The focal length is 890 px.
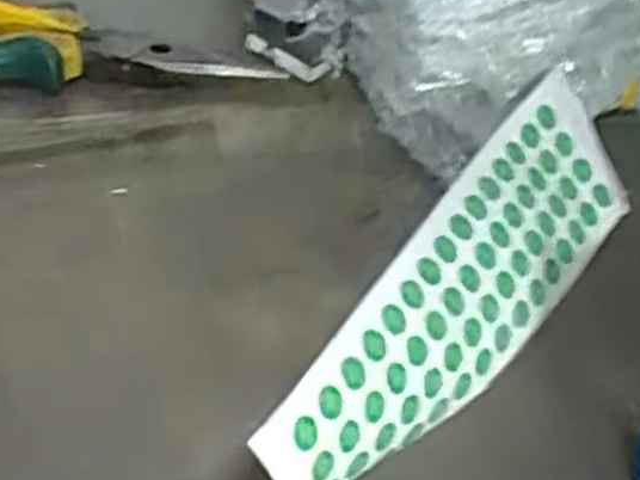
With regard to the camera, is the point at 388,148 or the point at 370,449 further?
the point at 388,148

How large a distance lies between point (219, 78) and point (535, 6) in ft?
0.436

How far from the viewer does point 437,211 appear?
31.3 centimetres

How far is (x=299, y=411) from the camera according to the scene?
9.73 inches

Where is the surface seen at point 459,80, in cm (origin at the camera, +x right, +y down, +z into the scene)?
(5.5, -6.4, 37.3)

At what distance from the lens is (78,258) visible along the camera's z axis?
1.094 feet

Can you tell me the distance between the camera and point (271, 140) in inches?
15.15

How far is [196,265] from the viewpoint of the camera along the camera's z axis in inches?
13.57

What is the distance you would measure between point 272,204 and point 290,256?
23mm

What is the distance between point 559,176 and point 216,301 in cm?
14.1

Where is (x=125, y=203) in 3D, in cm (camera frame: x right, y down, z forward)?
(-7.8, -1.5, 35.1)

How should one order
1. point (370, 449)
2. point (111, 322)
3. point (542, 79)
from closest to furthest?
point (370, 449) < point (111, 322) < point (542, 79)

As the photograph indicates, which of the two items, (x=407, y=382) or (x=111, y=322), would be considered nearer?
(x=407, y=382)

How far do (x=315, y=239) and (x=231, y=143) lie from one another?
0.183 feet

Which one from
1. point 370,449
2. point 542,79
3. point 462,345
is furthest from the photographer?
point 542,79

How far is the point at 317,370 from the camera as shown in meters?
0.255

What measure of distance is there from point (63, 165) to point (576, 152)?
20.4 cm

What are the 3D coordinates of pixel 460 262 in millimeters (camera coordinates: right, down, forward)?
(46, 8, 310)

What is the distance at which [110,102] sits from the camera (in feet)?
1.253

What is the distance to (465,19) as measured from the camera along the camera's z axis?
358 mm

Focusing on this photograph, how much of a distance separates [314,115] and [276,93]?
20mm

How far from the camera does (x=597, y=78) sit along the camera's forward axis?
1.262ft
